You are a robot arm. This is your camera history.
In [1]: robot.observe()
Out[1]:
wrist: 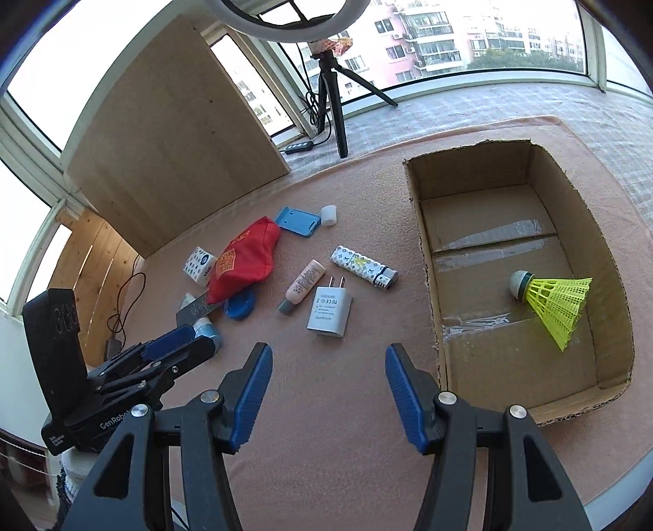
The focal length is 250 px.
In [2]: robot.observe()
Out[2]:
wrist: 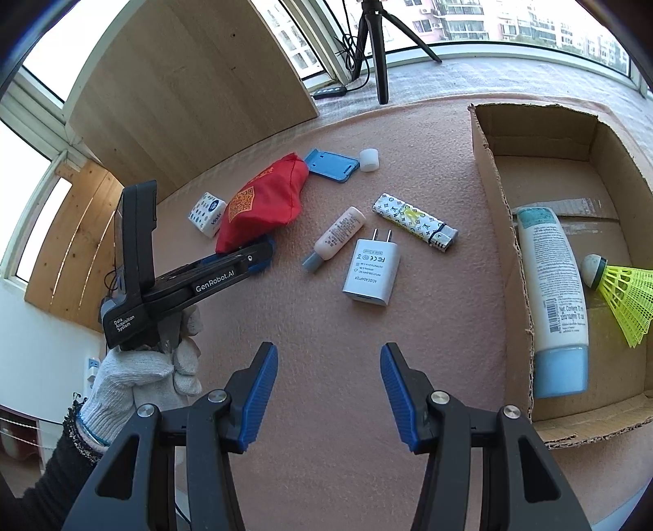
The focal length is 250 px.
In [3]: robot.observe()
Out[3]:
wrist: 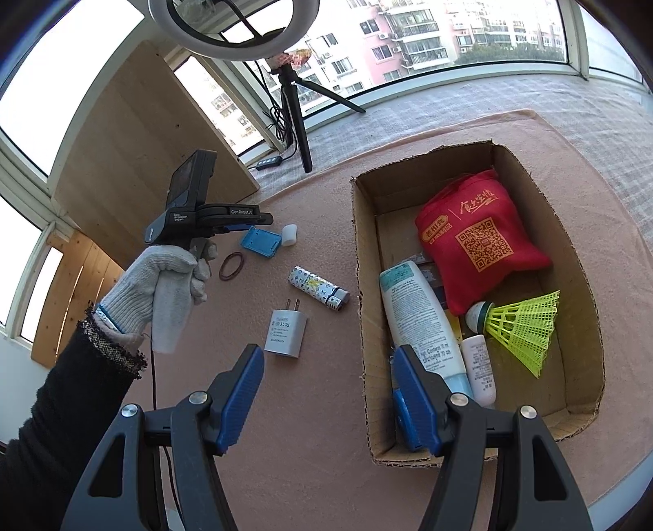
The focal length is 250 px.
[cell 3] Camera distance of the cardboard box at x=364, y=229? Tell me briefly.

Somewhere near 23.4cm.

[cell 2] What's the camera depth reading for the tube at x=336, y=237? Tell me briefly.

Approximately 22.3cm.

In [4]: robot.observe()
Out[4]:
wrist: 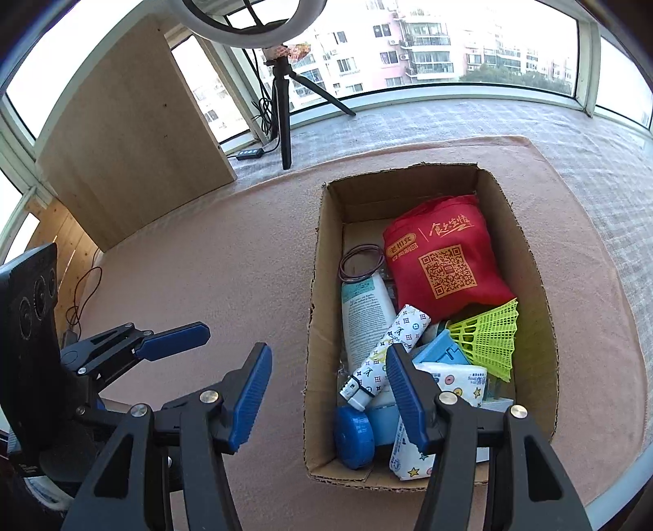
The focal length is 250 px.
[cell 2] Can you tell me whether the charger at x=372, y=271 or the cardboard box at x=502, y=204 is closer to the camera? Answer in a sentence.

The cardboard box is closer.

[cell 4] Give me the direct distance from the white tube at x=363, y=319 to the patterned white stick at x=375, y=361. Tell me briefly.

About 4.1cm.

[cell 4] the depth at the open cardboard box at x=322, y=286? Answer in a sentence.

It's 20.6cm away.

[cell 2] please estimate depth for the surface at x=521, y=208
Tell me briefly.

15.0cm, roughly.

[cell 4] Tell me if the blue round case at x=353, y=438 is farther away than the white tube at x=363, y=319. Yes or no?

No.

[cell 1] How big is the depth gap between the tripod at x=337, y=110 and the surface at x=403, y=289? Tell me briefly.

Approximately 10.1cm.

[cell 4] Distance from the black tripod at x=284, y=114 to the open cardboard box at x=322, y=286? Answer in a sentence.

I'd say 31.6cm.

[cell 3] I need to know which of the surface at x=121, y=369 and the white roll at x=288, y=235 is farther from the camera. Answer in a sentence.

It would be the white roll at x=288, y=235.

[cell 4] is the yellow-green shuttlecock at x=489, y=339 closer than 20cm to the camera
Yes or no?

Yes.

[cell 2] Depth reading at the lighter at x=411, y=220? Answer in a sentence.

It's about 20.4cm away.

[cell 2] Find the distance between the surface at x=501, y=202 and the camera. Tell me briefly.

Somewhere near 12.8cm.

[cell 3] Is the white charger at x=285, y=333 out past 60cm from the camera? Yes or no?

No.

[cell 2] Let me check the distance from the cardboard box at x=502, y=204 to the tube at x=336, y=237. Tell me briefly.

Just about 14.2cm.

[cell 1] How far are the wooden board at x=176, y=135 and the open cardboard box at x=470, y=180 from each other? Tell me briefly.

Close to 50.9cm.

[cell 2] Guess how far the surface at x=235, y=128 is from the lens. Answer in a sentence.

The camera is 37.6cm from the surface at x=235, y=128.

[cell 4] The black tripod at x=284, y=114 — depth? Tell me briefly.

Looks like 33.9cm.

